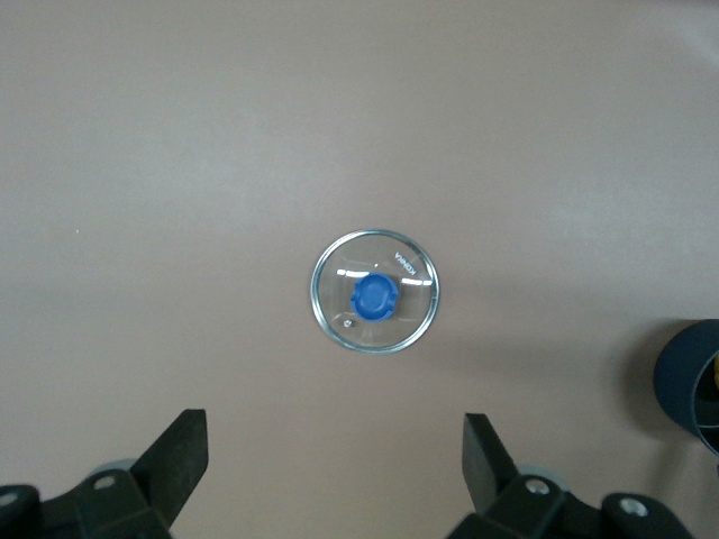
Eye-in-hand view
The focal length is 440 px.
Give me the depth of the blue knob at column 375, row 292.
20.9in.
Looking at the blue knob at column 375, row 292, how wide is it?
2.1in.
